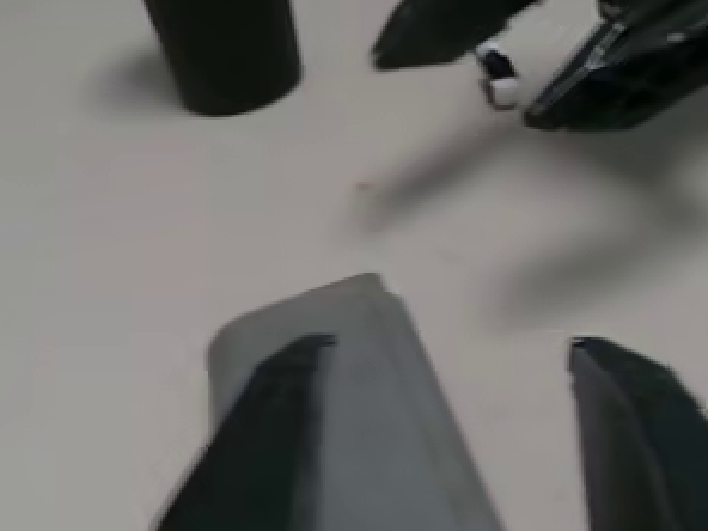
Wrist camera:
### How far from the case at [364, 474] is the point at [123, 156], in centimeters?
It's about 24.4 centimeters.

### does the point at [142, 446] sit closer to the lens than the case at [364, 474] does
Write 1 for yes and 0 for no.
0

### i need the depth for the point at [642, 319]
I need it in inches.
10.8 inches or so.

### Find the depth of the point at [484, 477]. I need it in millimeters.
239 millimeters, roughly.

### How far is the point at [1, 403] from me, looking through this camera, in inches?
Maybe 11.7 inches.

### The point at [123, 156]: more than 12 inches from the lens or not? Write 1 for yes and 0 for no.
1

